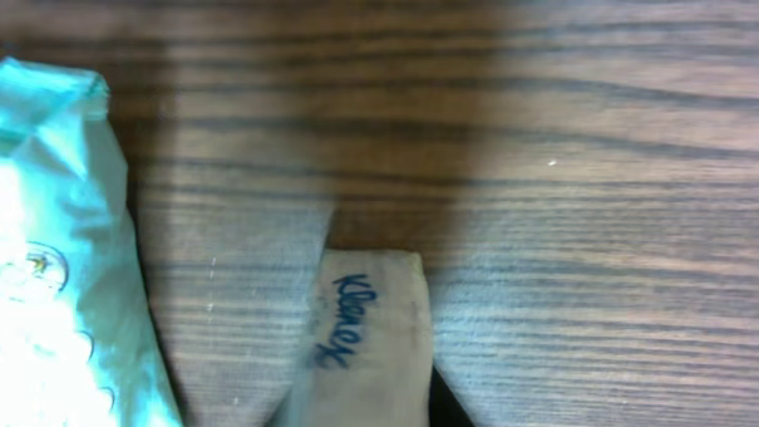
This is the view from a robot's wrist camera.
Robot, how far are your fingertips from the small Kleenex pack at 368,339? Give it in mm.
Approximately 29 mm
